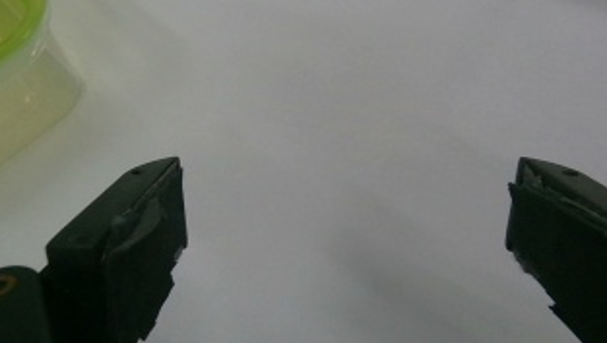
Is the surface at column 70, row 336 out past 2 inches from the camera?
yes
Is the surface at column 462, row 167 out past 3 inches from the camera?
yes
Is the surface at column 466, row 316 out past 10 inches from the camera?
no
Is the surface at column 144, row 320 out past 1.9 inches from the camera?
yes
